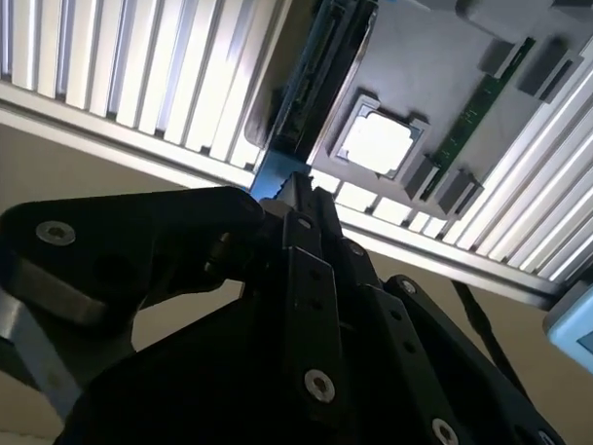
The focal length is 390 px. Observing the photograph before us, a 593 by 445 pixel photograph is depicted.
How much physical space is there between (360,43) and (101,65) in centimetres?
24.2

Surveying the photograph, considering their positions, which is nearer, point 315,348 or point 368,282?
point 315,348

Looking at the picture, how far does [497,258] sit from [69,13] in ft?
1.430

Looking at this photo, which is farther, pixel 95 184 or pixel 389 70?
pixel 95 184

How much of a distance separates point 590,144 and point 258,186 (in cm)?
30.9

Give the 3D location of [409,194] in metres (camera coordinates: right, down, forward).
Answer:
(0.097, -0.024, 0.334)

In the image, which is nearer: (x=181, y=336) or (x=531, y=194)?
(x=181, y=336)

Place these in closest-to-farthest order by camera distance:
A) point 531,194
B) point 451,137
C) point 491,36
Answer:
point 491,36 < point 451,137 < point 531,194

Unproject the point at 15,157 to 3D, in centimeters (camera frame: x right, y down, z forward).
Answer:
(-25.9, -6.0, 34.6)

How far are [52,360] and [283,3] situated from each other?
277 millimetres

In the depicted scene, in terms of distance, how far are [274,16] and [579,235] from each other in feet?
1.148

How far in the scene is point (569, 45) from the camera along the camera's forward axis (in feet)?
0.887

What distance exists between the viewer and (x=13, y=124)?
323mm

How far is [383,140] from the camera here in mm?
310

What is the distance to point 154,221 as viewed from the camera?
89mm

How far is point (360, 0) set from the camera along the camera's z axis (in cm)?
13.5

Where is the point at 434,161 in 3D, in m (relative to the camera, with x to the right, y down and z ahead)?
(0.115, -0.051, 0.320)

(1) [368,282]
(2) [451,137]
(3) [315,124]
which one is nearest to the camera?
(1) [368,282]

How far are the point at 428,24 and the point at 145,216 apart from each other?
10.28 inches

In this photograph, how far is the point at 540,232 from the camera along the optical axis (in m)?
0.376

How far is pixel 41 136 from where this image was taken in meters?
0.330

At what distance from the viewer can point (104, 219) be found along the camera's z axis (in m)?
0.082

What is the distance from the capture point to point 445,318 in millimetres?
109
